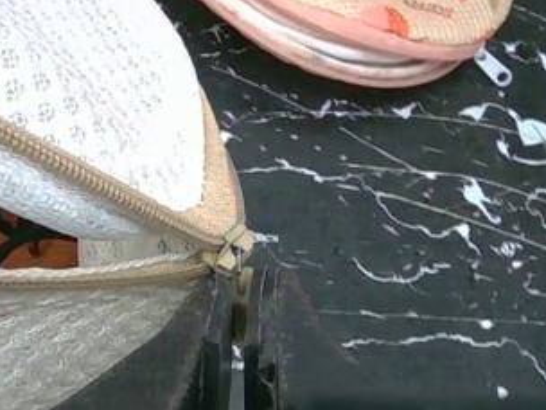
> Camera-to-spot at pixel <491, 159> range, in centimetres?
33.6
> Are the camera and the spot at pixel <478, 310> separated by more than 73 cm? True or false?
false
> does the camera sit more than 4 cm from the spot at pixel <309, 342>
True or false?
true
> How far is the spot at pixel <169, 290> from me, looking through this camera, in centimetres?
13.4
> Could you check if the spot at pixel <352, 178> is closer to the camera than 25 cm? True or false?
false
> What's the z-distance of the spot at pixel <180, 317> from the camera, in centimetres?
11.2
